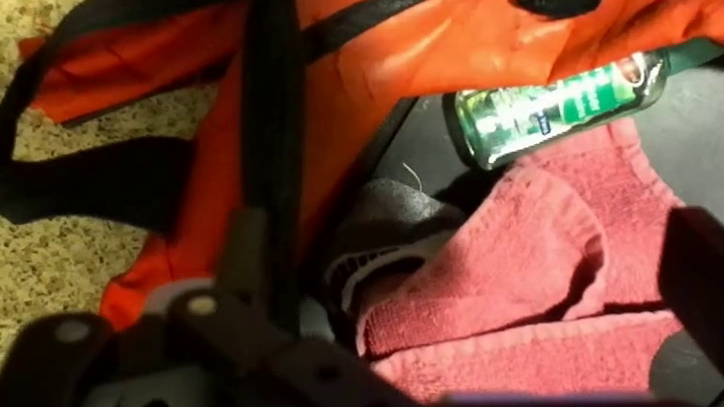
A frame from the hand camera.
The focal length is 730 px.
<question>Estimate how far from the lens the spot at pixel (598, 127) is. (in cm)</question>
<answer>Depth: 33.2 centimeters.</answer>
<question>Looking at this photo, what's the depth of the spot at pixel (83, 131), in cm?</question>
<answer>About 32.4 centimeters from the camera.</answer>
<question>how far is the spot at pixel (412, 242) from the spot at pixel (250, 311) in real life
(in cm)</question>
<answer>Estimated: 20.8 centimeters.</answer>
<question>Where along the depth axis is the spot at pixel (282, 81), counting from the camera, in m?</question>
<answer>0.241 meters, roughly.</answer>
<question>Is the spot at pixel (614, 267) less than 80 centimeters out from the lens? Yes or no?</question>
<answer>yes</answer>
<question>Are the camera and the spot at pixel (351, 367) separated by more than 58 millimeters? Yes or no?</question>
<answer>yes</answer>
